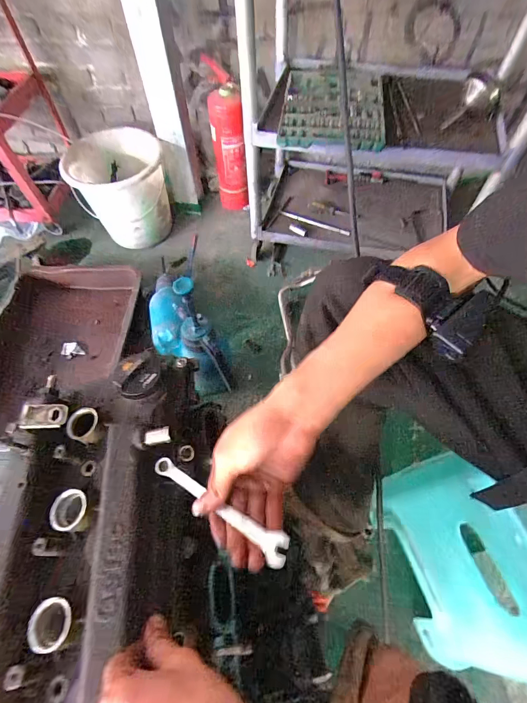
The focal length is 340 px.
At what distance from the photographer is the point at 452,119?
92.1 cm

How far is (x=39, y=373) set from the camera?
106.0cm

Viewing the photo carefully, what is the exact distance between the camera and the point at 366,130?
868 millimetres

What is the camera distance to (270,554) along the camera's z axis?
26.2 cm

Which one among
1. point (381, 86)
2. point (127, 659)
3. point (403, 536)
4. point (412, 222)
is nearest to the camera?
point (127, 659)

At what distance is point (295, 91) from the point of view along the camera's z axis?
0.984 m

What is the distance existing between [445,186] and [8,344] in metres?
1.601

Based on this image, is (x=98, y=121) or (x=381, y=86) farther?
(x=98, y=121)

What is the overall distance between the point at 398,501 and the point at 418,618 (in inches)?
9.13

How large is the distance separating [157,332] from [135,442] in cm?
69.1

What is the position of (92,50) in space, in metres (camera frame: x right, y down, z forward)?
(-0.538, -0.950, 1.081)

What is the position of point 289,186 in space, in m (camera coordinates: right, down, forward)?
(0.101, -0.648, 1.346)

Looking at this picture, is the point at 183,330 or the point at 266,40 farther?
the point at 266,40

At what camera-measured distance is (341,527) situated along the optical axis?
1.963ft

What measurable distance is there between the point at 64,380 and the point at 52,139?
3.349 feet

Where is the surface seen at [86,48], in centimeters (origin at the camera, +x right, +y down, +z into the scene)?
(-55.9, -95.5, 108.0)

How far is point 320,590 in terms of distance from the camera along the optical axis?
0.721m

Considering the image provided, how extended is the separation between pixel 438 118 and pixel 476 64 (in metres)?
0.612

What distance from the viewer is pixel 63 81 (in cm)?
116.5

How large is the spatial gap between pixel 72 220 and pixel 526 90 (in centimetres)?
178.6

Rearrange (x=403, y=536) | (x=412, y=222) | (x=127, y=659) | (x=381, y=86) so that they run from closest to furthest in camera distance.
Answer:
1. (x=127, y=659)
2. (x=403, y=536)
3. (x=381, y=86)
4. (x=412, y=222)

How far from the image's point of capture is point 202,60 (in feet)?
3.660

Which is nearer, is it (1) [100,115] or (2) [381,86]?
(2) [381,86]
